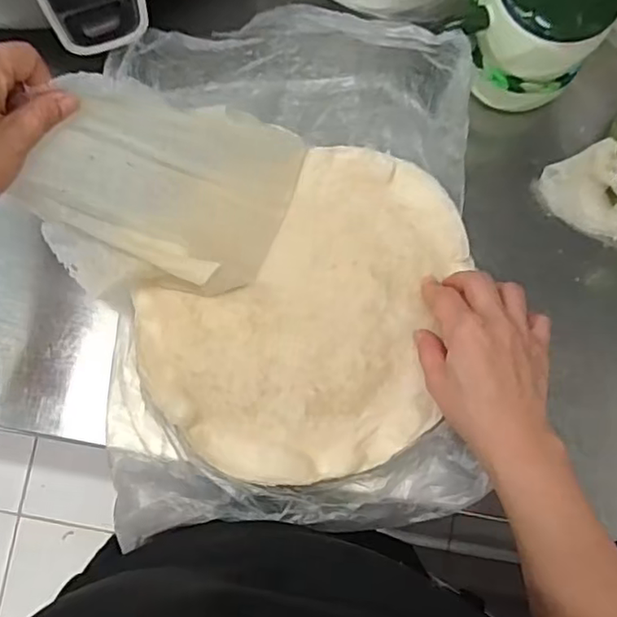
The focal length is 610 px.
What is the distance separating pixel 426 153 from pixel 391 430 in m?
0.21

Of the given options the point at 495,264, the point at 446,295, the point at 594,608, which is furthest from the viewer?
the point at 495,264

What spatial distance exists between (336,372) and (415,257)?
11.0cm

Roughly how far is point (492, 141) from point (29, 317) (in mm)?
398

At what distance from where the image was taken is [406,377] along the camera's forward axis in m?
0.46

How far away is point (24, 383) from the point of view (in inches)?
17.56

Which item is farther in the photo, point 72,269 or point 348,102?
point 348,102

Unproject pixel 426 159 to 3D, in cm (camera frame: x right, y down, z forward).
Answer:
(8.8, -10.6, 48.8)

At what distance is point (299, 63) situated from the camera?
1.631 feet

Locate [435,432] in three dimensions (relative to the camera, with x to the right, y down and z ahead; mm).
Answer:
(93, 95, 444)

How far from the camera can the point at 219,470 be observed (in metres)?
0.42

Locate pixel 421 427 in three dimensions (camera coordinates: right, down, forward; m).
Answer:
(0.081, 0.091, 0.442)

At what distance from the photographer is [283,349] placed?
1.481 ft

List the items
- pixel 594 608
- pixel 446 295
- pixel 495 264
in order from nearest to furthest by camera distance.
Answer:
1. pixel 594 608
2. pixel 446 295
3. pixel 495 264

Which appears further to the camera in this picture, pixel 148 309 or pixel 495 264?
pixel 495 264

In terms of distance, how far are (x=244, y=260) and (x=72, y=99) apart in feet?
0.51

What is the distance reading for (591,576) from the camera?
1.122 ft

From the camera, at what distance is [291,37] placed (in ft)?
1.63

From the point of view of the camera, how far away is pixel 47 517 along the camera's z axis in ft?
3.98

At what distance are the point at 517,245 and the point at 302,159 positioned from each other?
186 mm

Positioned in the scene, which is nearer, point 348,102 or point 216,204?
point 216,204

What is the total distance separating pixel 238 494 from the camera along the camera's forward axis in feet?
1.36

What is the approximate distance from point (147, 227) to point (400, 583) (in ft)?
0.92
